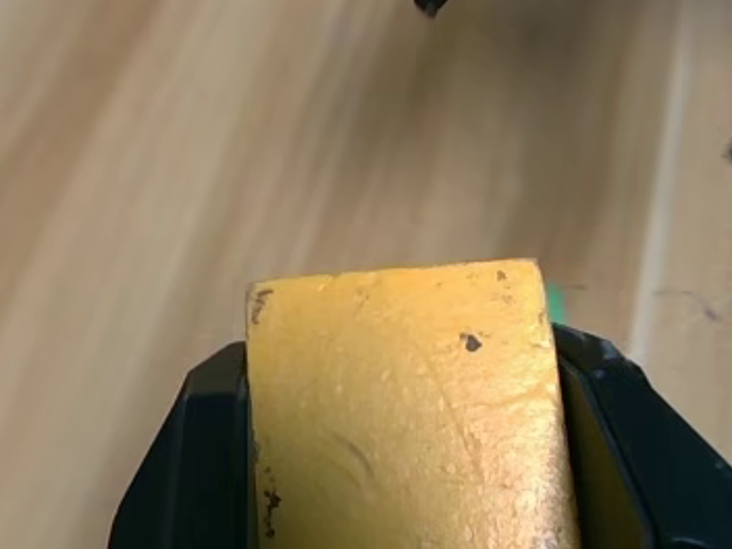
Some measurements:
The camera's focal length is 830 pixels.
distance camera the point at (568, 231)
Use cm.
31.2 cm
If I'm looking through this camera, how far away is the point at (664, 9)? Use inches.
14.2 in
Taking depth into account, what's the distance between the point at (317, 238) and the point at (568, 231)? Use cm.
9.3 cm
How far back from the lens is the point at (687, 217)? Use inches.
12.4 in
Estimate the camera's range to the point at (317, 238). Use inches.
12.2 in
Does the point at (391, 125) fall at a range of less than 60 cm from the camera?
Yes
